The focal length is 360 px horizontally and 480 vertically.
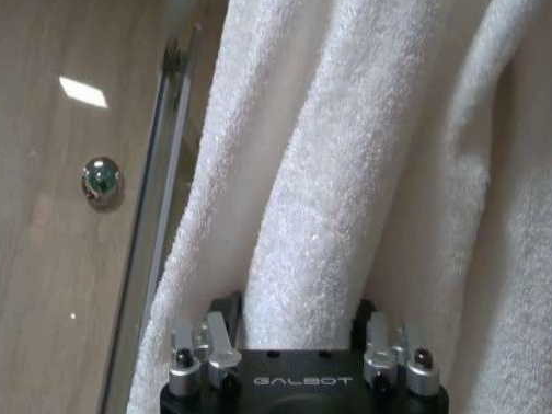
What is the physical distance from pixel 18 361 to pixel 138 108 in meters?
0.518

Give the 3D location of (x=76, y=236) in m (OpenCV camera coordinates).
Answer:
(-0.483, 0.052, 0.862)

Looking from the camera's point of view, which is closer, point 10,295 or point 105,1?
point 10,295

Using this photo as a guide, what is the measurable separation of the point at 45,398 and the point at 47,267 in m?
0.218

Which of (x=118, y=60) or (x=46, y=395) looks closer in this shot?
(x=46, y=395)

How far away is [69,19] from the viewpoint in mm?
924

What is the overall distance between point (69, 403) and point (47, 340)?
119mm

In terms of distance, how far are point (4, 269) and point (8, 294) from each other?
0.141 ft

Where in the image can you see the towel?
(357,144)

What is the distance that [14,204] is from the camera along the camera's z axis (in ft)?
2.777

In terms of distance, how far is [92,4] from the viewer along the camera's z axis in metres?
0.939

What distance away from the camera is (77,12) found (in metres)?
0.928

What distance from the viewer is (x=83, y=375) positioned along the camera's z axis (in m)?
0.822

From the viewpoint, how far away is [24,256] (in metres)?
0.834

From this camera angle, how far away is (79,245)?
86.0 cm

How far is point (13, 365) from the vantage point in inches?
31.44

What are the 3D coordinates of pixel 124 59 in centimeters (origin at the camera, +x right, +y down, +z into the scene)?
(-40.2, -29.4, 93.7)
